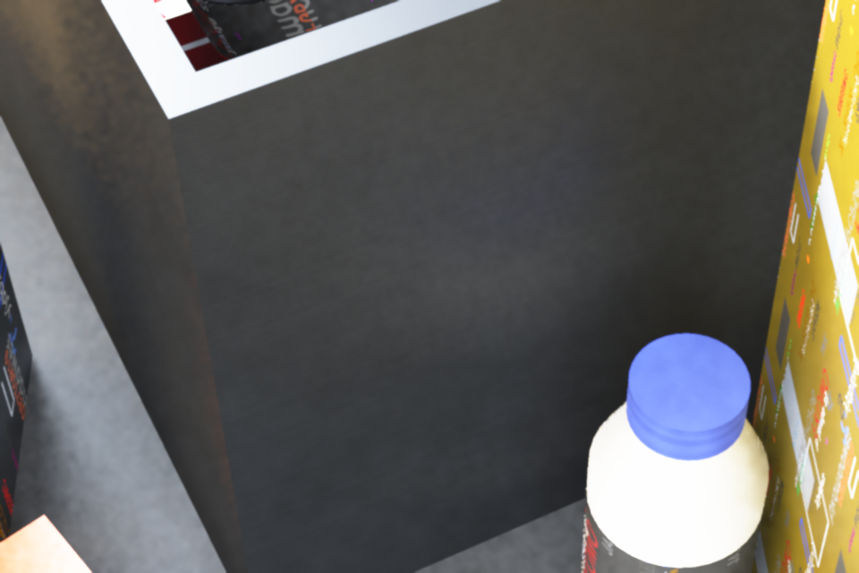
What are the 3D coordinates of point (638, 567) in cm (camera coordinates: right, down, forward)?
(5.5, 7.3, 53.5)

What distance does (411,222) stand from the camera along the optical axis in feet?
1.615

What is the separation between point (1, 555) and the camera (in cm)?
58.6

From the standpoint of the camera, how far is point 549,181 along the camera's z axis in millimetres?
506

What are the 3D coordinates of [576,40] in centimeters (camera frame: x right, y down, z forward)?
(3.4, -5.7, 47.2)

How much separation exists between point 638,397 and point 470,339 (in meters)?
0.056

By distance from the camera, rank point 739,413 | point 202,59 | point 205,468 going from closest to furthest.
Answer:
point 739,413, point 205,468, point 202,59

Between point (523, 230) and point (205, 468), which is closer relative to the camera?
point (523, 230)

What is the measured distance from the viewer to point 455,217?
0.499m

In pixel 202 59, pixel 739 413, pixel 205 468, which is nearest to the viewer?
pixel 739 413

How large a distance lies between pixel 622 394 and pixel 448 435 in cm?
5.8

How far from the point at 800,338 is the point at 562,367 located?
0.083 metres

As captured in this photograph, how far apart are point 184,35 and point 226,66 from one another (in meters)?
0.202

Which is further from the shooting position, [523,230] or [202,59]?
[202,59]

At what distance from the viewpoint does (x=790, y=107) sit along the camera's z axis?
530 millimetres

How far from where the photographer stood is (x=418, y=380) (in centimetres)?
54.2

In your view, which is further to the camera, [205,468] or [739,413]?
[205,468]

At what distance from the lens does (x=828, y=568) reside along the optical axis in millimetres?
492

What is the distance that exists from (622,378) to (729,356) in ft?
0.264

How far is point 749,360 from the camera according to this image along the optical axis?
61.4 cm

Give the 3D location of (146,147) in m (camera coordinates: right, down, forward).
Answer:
(-0.065, -0.032, 0.469)

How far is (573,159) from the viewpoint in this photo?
50.4 cm

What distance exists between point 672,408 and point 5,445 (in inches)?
8.87
